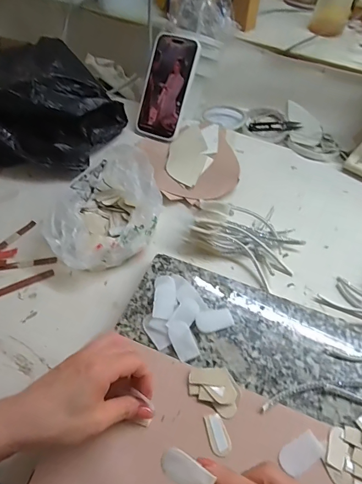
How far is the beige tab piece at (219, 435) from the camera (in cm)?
34.9
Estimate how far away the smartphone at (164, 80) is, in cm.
62.8
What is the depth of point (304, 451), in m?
0.34
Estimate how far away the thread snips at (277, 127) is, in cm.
68.6
